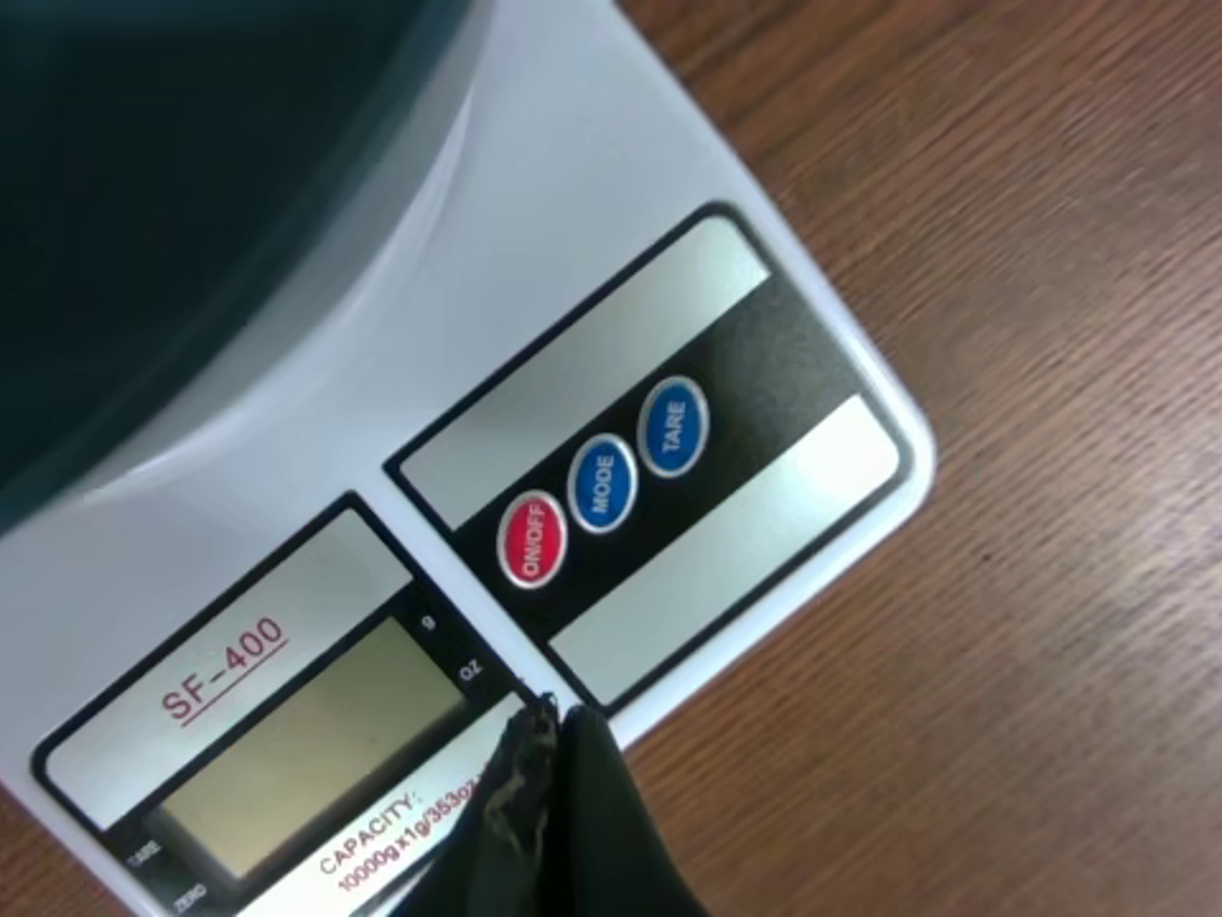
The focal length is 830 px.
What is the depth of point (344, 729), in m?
0.134
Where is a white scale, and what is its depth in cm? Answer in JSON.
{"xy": [502, 487], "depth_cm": 13.2}
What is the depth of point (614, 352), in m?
0.131
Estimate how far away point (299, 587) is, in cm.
13.1
